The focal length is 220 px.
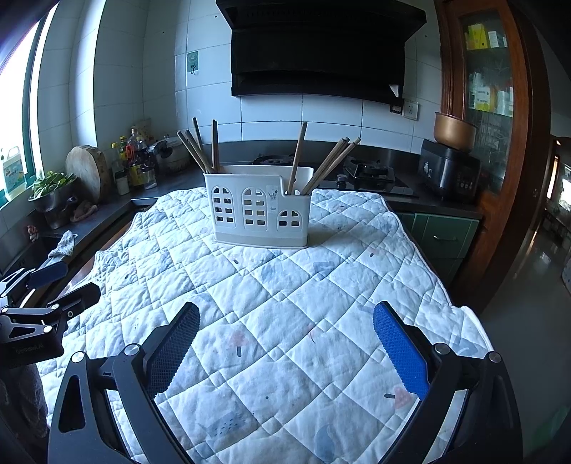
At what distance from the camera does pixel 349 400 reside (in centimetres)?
18.2

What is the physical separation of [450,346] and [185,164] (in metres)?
1.262

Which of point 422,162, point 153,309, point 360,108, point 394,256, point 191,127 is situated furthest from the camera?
point 191,127

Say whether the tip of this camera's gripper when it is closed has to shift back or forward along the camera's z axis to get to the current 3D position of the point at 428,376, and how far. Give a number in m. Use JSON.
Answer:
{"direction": "back", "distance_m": 0.076}

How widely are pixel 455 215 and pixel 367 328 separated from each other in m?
0.781

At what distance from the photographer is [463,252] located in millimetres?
790

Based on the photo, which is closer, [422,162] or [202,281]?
[202,281]

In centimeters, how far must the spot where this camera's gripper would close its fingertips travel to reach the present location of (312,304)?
18.4

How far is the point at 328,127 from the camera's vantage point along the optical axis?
104.8 centimetres

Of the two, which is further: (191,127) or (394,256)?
(191,127)

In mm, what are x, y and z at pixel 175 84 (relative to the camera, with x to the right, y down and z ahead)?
(-631, -922, 909)

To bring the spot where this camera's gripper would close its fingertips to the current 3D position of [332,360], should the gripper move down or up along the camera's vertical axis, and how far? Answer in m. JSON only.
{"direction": "down", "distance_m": 0.100}

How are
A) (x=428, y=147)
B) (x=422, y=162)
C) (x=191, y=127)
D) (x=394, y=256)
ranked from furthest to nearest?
(x=191, y=127) > (x=422, y=162) > (x=428, y=147) > (x=394, y=256)

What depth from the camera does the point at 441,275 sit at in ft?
2.867

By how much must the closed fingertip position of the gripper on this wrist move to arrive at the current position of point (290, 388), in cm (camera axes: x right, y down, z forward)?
(0.5, 11.8, 6.9)

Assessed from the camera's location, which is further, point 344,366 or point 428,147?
point 428,147

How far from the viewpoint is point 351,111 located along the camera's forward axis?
98.6 centimetres

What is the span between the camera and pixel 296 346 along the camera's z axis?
0.246 meters

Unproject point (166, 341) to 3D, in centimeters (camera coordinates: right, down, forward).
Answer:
(-4.7, 3.9, 7.3)

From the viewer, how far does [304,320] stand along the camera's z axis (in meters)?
0.279

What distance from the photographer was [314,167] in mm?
1024

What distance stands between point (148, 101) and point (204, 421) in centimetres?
152.4

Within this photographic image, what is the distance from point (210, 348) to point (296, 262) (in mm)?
209

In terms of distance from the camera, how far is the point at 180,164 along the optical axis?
101.5 cm

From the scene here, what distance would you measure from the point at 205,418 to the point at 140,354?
17.2 cm

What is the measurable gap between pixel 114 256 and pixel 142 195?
0.519m

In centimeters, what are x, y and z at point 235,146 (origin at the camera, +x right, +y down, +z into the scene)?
(-27.4, -53.1, 111.3)
